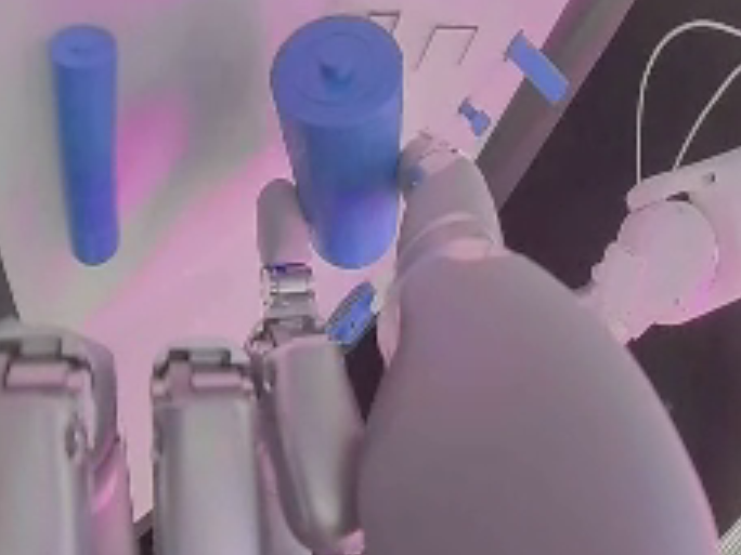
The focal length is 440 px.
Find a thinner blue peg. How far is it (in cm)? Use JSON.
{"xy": [86, 137], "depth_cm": 7.9}
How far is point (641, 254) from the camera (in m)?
0.341
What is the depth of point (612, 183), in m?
0.706
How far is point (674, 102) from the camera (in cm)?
60.5
